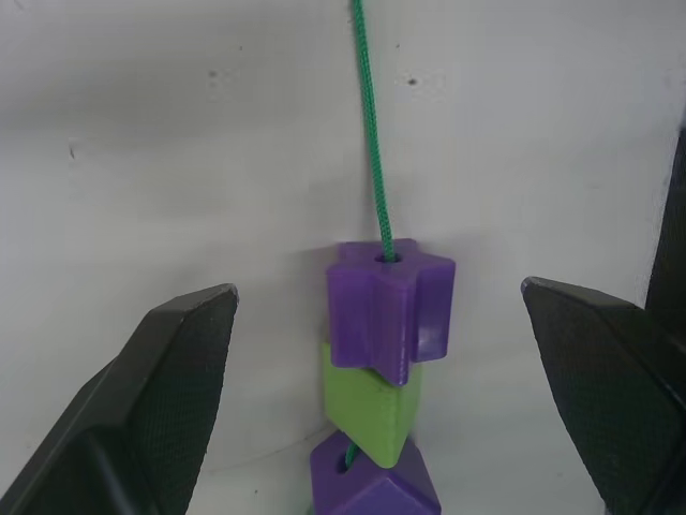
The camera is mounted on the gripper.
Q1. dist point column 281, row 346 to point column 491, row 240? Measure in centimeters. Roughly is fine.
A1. 7 centimeters

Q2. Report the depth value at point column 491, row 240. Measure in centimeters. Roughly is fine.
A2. 13 centimeters

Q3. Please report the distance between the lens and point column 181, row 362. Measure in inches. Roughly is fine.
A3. 3 inches

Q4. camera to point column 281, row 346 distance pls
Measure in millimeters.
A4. 134 millimeters

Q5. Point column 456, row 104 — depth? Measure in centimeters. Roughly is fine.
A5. 12 centimeters

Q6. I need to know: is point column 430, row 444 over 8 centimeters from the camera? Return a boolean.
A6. True

